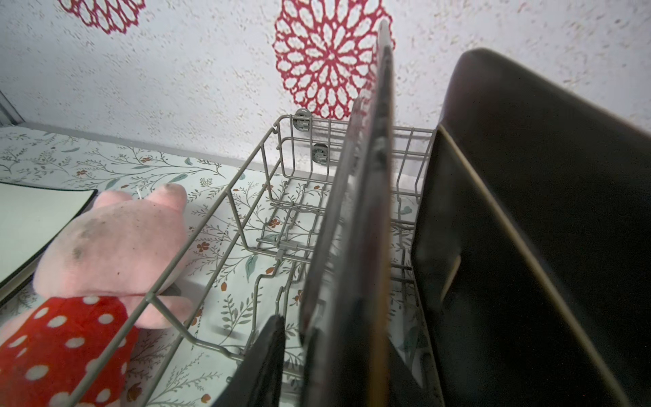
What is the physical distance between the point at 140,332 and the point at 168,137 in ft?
1.245

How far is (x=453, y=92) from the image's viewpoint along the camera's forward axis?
0.437 ft

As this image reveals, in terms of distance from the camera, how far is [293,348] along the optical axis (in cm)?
20.9

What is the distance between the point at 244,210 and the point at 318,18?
26.1 centimetres

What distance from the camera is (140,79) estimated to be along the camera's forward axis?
0.406 metres

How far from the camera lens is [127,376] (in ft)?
0.629

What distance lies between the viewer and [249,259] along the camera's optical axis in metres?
0.273

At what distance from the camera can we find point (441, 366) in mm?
154

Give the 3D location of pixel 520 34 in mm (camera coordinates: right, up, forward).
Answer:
(226, 176, 260)

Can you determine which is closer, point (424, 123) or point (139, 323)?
point (139, 323)

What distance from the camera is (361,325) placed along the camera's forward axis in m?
0.061

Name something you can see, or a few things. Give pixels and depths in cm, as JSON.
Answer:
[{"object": "pink plush pig", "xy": [105, 246], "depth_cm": 18.9}]

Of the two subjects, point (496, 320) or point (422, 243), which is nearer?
point (496, 320)

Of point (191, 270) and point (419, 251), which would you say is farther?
point (191, 270)

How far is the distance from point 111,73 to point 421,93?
1.756 ft

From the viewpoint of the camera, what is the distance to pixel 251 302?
23.8 cm

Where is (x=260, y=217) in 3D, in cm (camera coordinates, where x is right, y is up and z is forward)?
(-8.9, -2.6, 32.1)

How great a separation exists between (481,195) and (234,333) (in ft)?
0.748
